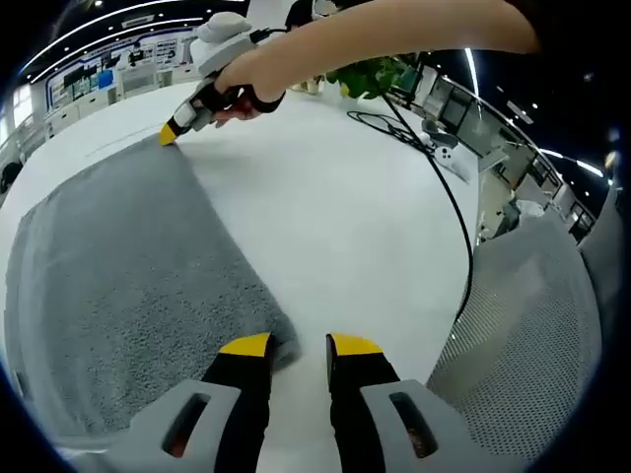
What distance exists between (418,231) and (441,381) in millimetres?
184

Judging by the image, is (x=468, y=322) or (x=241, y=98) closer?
(x=468, y=322)

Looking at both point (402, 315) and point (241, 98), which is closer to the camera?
point (402, 315)

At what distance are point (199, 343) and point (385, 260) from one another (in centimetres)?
17.6

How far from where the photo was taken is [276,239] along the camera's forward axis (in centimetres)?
18.1

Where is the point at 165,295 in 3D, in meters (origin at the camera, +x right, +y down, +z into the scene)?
(-0.104, 0.040, 0.121)

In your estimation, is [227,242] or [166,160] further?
[166,160]

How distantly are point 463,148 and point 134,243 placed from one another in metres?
1.60

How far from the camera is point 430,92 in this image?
13.381ft

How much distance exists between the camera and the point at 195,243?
155 millimetres

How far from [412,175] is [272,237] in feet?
1.05

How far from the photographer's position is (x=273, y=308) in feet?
0.45

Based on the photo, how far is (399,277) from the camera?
187mm

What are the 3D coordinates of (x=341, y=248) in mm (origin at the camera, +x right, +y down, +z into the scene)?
(30, 9, 192)

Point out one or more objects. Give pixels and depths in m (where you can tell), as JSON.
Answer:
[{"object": "grey towel", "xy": [128, 276]}, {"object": "desk", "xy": [345, 217], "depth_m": 0.224}]

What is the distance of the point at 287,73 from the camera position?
13.8cm

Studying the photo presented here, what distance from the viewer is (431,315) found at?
0.17 m

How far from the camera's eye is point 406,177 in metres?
0.34
